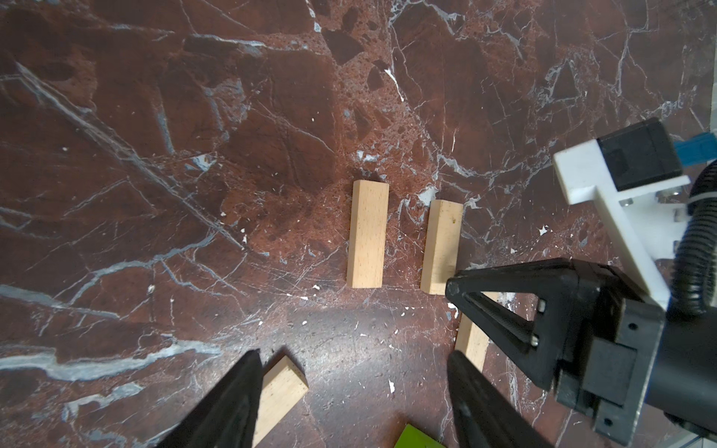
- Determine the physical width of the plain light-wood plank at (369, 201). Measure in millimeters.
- The width across the plain light-wood plank at (369, 201) works out to 27 mm.
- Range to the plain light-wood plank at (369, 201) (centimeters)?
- Looking through the camera, the plain light-wood plank at (369, 201) is about 18.8 cm away.
